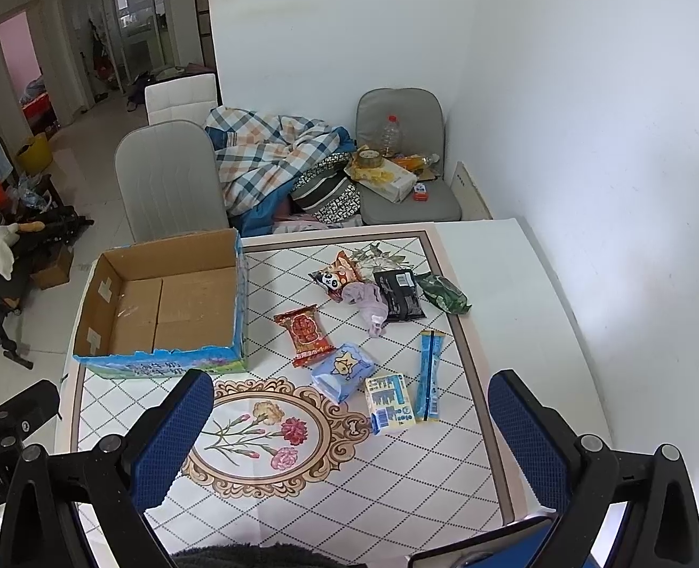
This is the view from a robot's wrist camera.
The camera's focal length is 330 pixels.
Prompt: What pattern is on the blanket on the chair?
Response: Plaid checks

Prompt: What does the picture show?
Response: A robot gripper's view of a dining table holding an open cardboard box and several small packets, with chairs and a pile of fabric behind it.

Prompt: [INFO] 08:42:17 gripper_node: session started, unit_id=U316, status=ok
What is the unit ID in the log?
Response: U316

Prompt: What is the direct line distance between the empty open cardboard box at pixel [161, 310] and the blue-and-yellow packet at pixel [389, 402] (inches)? Leave out the unit.
Response: 19.1

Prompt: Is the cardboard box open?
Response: Yes, it's open

